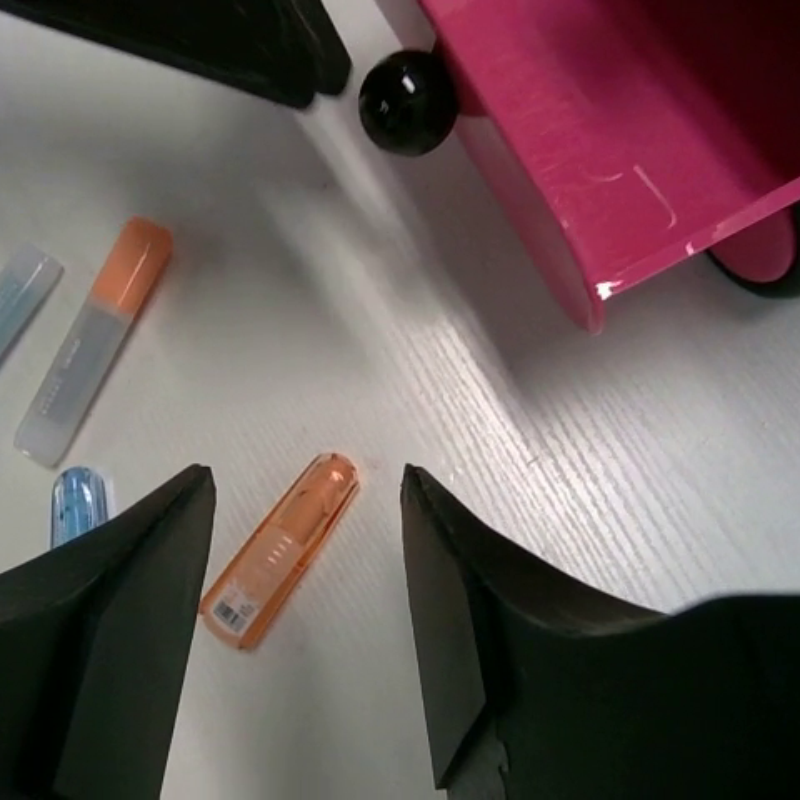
Prompt: The gripper tips — how far from the orange-grey seen at x=95, y=339 (cm)? Don't use digits.
Response: Eighteen centimetres.

Prompt: The gripper tips — how far from the open drawer seen at x=634, y=134 (cm)? Don't use digits.
Response: Fifteen centimetres.

Prompt: The gripper tips — how far from the orange marker seen at x=280, y=550 (cm)? Don't use digits.
Response: Eleven centimetres.

